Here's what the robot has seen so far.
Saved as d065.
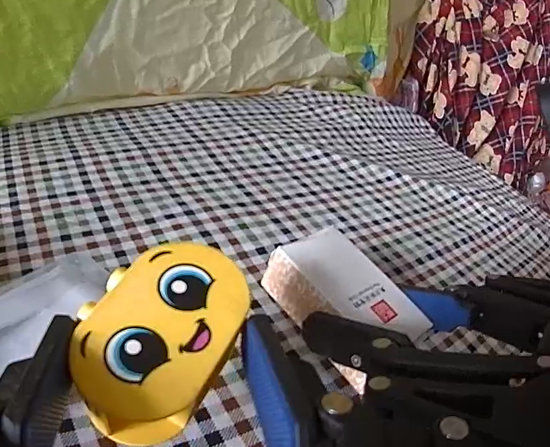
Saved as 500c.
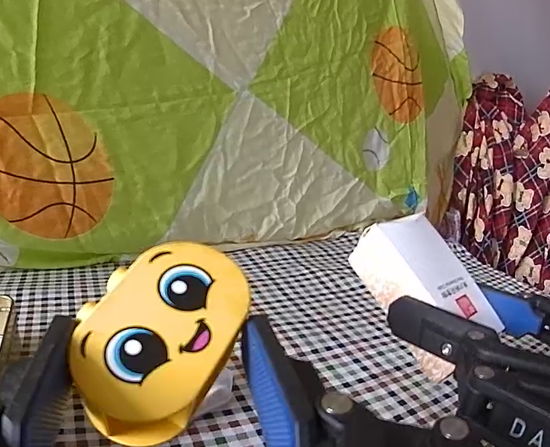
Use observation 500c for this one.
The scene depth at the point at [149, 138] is 17 in.
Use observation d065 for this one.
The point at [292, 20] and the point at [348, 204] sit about 10 in from each other.
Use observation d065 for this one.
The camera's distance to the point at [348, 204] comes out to 13 in.
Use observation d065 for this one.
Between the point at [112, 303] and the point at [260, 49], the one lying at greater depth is the point at [260, 49].
